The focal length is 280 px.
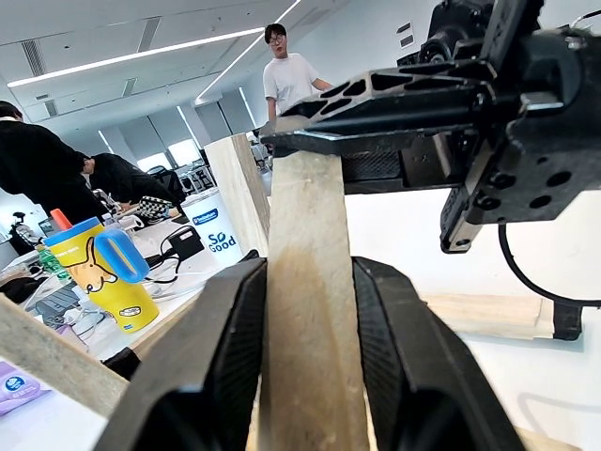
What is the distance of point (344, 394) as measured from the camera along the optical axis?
0.074m

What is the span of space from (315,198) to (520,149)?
0.066 metres

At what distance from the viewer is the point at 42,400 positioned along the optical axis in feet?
1.402

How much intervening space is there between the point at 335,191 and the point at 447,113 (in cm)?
4.4

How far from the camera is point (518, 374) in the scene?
8.53 inches

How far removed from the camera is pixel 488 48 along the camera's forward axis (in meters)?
0.102

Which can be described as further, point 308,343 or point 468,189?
point 468,189

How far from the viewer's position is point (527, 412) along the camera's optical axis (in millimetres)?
193

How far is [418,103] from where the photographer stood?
9.0 centimetres

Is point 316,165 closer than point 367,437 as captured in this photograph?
No

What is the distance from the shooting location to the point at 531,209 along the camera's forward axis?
107 millimetres

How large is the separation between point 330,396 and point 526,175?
0.094 metres

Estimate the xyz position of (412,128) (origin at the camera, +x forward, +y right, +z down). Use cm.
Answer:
(9.3, 3.5, -3.8)

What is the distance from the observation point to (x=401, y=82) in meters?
0.098

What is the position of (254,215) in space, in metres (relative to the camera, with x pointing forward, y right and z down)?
(0.224, -0.041, -0.023)

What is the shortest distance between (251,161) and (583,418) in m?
0.289

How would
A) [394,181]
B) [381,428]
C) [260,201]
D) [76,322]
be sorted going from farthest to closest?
[76,322] → [260,201] → [394,181] → [381,428]

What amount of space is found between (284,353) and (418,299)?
3.9 cm

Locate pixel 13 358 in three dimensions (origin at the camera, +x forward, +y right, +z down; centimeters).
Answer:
(12.4, -13.0, 5.0)

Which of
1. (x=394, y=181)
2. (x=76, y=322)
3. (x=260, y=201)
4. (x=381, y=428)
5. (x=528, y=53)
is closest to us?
(x=381, y=428)

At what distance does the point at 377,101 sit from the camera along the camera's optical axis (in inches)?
3.52

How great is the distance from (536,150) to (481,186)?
18 mm

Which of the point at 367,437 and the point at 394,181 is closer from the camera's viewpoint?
the point at 367,437
